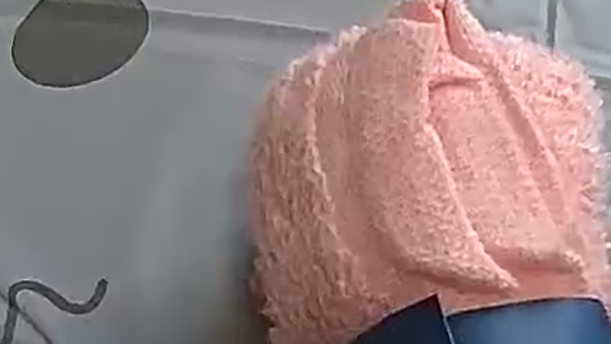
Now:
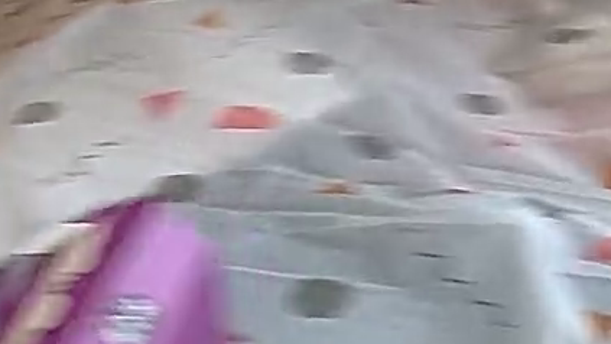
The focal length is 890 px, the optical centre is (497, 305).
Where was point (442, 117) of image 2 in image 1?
out of view
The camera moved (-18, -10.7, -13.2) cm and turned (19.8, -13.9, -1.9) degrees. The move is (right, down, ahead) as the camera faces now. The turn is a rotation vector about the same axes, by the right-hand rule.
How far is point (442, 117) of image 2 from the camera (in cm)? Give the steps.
Match in image 1: out of view, so can't triangulate
Estimated depth ≈ 62.2 cm
